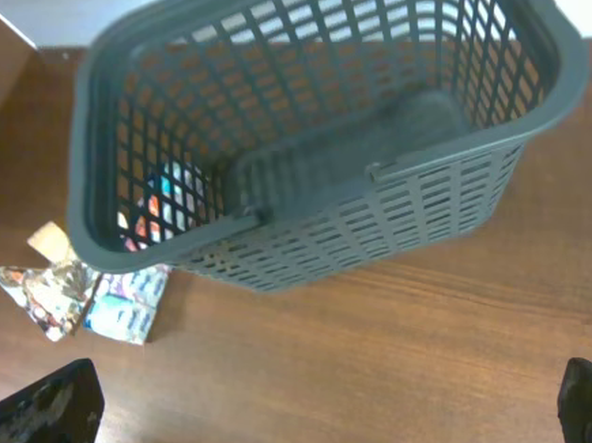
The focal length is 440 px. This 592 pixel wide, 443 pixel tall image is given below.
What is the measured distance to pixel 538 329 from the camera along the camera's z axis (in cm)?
48.1

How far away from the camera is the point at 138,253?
1.166ft

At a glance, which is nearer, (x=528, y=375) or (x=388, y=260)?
(x=528, y=375)

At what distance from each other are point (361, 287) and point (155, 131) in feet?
1.07

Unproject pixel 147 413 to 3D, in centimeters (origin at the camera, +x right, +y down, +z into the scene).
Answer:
(-19.6, 25.7, 60.7)

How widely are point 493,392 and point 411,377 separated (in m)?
0.09

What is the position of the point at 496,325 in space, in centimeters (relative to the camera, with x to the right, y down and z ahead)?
(23.5, 12.2, 49.9)

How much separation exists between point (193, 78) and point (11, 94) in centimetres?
68.2

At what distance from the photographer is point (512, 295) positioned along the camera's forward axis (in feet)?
1.66

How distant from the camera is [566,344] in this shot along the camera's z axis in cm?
46.5

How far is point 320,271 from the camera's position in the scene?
0.53 metres

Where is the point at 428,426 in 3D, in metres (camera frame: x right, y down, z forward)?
(0.149, 0.230, 0.484)

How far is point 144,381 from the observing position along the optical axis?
628 mm

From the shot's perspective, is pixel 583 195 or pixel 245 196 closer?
pixel 583 195

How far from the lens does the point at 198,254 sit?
36.6 centimetres

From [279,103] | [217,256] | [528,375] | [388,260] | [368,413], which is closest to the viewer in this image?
[217,256]

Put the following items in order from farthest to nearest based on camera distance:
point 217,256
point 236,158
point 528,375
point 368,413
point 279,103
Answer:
point 236,158, point 279,103, point 368,413, point 528,375, point 217,256

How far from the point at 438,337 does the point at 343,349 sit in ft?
0.39

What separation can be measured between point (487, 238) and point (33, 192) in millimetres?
800

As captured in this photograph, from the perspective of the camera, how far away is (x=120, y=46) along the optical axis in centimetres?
49.1

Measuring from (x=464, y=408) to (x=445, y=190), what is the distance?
0.27 m

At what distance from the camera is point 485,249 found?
1.763 ft

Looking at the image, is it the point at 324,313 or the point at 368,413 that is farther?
the point at 324,313
